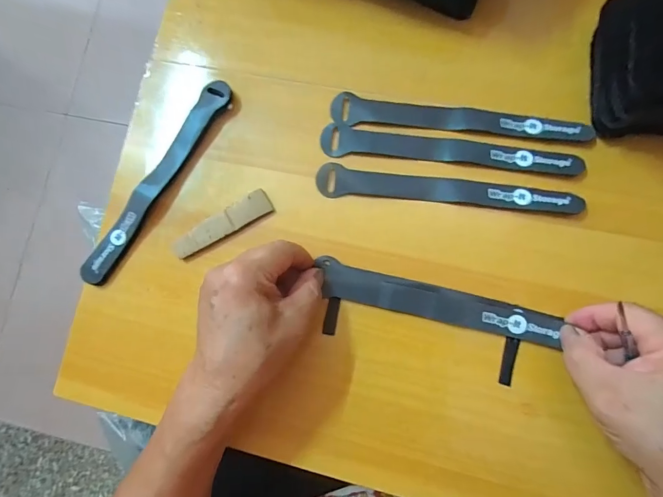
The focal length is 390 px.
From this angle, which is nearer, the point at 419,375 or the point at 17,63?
the point at 419,375

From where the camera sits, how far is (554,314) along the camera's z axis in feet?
0.914

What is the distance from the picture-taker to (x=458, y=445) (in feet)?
0.916

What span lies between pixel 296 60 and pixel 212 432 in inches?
11.86

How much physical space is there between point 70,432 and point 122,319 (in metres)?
0.758

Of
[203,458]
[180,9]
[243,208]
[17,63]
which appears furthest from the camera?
[17,63]

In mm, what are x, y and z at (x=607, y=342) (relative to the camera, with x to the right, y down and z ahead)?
(183, 63, 256)

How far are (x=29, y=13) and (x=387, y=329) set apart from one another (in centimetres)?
176.3

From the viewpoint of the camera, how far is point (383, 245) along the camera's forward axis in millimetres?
301

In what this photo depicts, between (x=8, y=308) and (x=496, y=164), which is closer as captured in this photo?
(x=496, y=164)

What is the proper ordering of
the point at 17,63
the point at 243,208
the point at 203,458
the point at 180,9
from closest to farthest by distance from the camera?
the point at 203,458 < the point at 243,208 < the point at 180,9 < the point at 17,63

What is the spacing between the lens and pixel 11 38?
134.5cm

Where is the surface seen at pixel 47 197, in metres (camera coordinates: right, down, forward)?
(-0.713, -0.128, 0.966)

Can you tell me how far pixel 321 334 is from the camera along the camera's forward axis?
29.6cm

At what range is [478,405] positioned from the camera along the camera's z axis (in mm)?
280

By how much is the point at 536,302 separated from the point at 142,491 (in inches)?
11.33

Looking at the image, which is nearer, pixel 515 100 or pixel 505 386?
pixel 505 386

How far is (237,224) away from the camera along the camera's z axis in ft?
1.018

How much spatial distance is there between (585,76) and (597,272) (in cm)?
14.8

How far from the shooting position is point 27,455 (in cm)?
86.4

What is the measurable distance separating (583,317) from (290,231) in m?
0.217

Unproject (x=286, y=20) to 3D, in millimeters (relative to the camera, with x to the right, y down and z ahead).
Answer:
(-40, -204, 345)

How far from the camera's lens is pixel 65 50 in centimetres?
144.6
